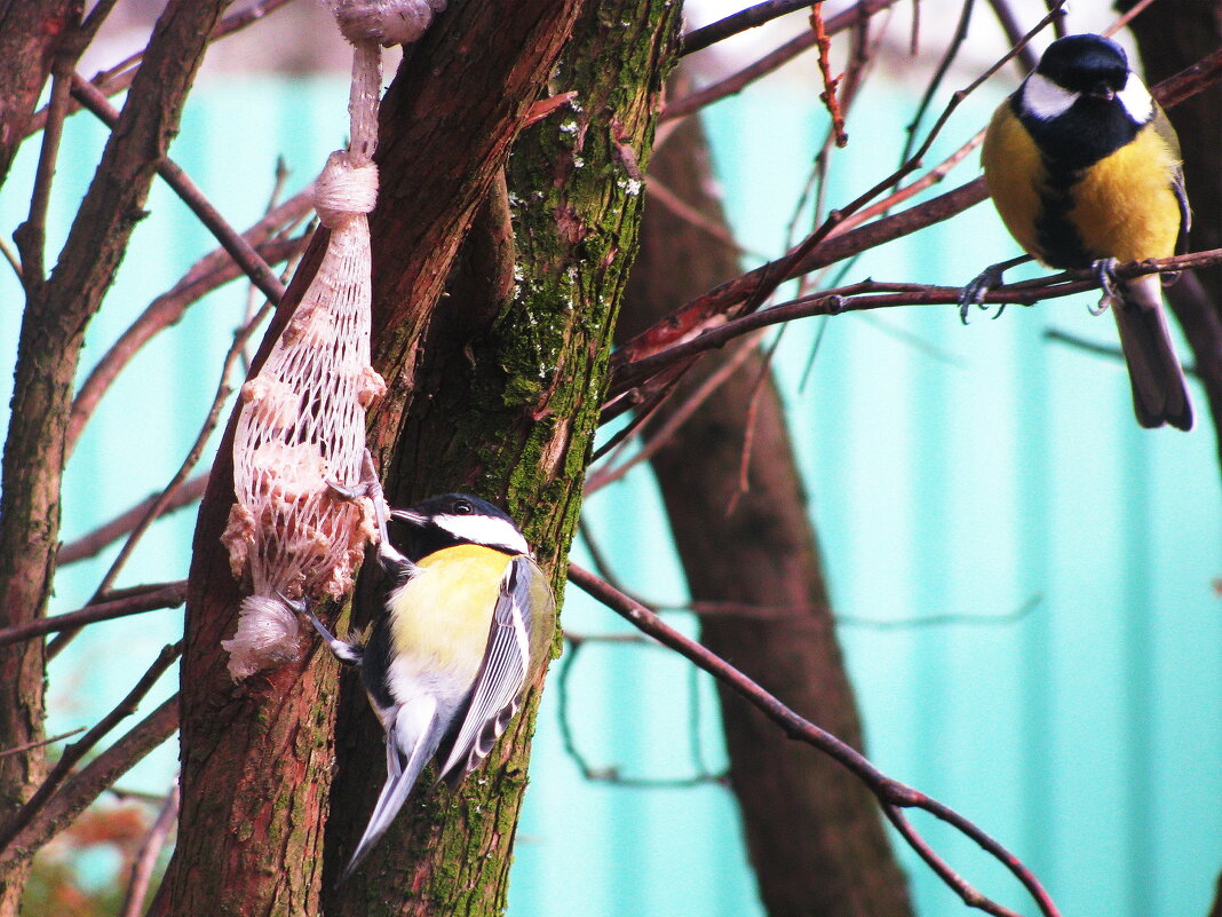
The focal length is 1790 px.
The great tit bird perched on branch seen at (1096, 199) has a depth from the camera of twenty-four inches.
